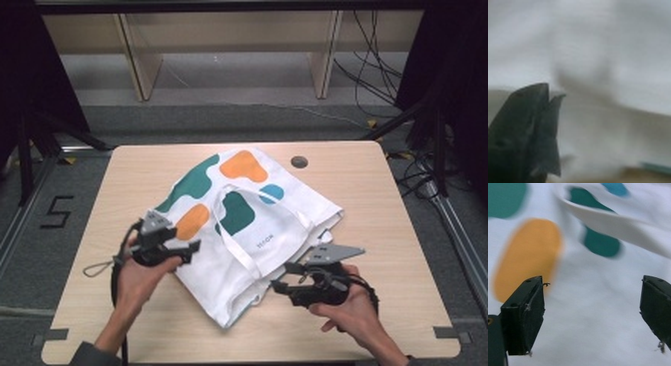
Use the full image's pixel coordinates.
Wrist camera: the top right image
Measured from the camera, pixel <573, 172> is 194 millimeters away.
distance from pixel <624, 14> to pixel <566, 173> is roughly 107 millimeters
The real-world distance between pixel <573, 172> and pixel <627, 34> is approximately 91 millimeters.
